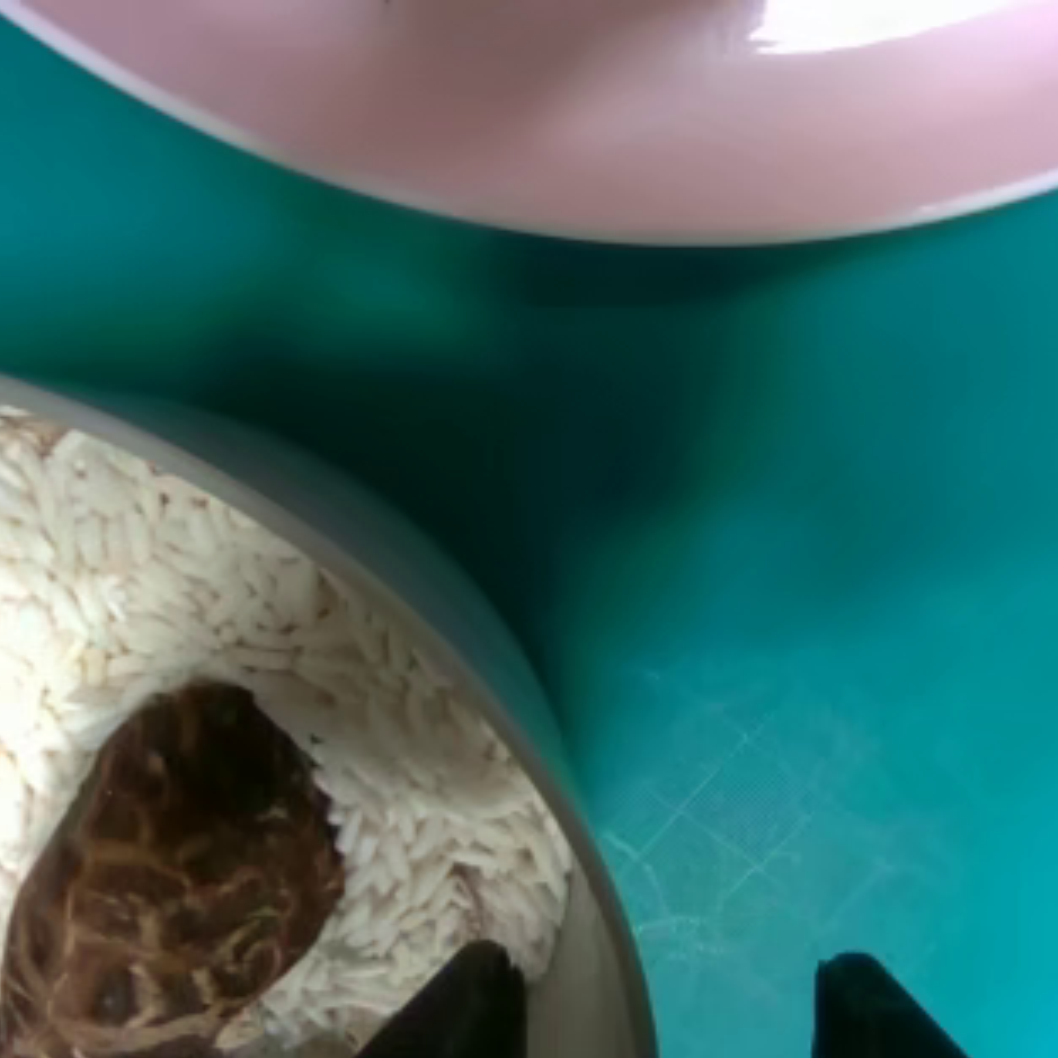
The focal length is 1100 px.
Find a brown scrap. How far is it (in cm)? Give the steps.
Pixel: (167, 914)
Opposite edges: (15, 905), (230, 1020)
Apparent size = √((230 − 15)² + (1020 − 905)²) = 244 px
Physical size ≈ 2.3 cm
Distance from the camera = focal length × physical size / apparent size = 1100 × 2.3 / 244 = 10.4 cm
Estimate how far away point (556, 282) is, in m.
0.11
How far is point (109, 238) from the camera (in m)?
0.11
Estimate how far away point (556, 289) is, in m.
0.11
